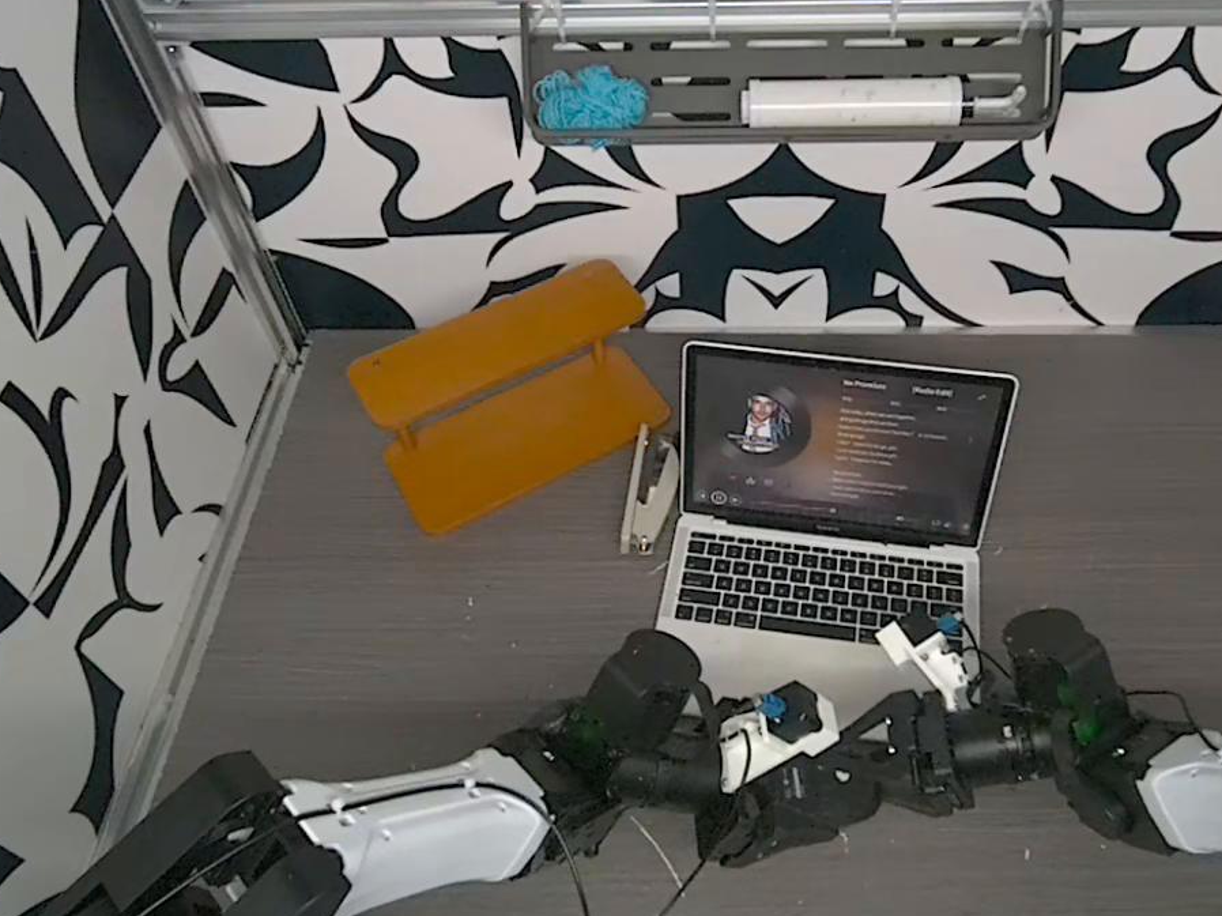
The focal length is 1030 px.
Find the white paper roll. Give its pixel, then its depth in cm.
(912, 108), 91.5 cm
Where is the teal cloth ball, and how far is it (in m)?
(599, 102), 0.921 m
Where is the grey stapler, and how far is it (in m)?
(655, 471), 1.070 m
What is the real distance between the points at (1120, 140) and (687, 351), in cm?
51.6
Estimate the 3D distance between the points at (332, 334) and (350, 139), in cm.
26.6
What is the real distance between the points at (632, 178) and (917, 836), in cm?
70.7
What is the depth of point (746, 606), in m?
0.983
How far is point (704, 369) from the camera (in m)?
0.952
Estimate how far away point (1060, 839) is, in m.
0.858
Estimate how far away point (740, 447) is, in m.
0.989
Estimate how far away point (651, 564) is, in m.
1.019
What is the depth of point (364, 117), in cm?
103.4
